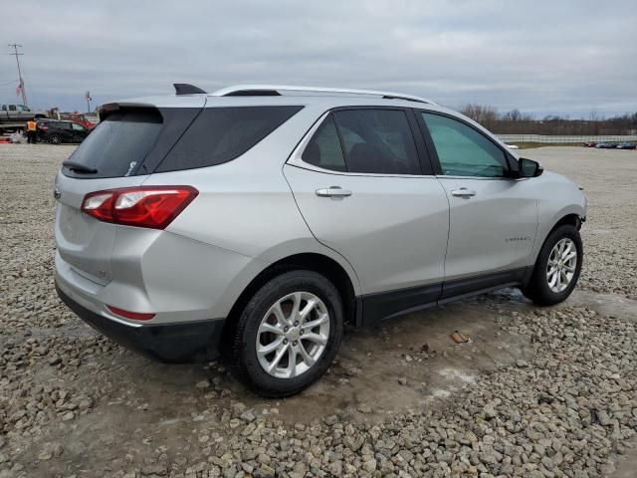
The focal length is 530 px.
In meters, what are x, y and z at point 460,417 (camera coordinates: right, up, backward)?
(0.83, -1.04, -3.12)

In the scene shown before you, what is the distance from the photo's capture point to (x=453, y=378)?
3564 mm

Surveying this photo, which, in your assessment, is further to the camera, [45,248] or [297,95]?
[45,248]

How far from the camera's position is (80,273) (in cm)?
303

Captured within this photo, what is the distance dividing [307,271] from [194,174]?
2.85 ft

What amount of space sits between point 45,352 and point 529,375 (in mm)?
3408

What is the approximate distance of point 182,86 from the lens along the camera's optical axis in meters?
3.54

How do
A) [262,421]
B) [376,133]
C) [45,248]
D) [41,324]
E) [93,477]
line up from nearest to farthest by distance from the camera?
[93,477] → [262,421] → [376,133] → [41,324] → [45,248]

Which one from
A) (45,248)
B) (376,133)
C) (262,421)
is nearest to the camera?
(262,421)

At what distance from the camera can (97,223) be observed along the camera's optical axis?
2.79m

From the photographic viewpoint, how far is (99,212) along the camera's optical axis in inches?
108

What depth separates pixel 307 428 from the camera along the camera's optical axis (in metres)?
2.97

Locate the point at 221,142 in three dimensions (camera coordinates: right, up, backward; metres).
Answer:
(-0.53, 0.53, -2.92)

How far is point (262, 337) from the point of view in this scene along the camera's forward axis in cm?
311

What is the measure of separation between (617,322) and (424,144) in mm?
2408

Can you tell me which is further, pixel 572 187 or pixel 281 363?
pixel 572 187

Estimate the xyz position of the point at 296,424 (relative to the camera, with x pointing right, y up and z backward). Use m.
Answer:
(-0.13, -1.04, -3.00)

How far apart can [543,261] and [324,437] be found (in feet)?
9.14

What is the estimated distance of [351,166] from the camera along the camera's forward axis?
3355 millimetres

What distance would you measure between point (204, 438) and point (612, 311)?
3881 millimetres

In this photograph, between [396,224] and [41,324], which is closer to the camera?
[396,224]

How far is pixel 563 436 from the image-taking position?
296 cm

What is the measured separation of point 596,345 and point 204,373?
297cm
